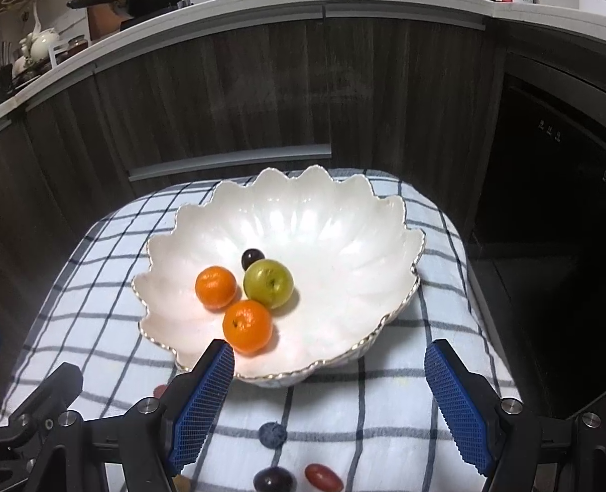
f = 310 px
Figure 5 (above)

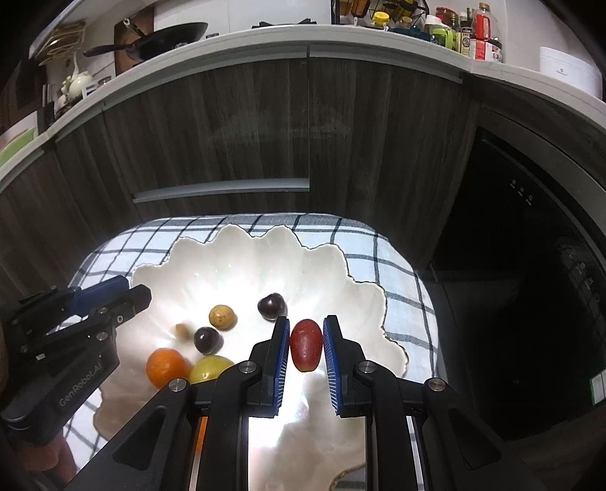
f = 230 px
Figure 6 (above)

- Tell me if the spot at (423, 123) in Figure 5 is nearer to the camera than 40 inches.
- yes
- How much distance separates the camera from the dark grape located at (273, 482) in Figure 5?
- It's 6.5 inches away.
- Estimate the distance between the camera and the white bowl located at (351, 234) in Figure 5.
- 14.1 inches or so.
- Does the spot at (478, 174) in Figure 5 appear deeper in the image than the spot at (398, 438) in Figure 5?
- yes
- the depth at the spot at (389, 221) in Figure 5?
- That's 12.6 inches.
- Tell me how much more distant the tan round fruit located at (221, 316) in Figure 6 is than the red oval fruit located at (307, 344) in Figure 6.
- It's 4.5 inches deeper.
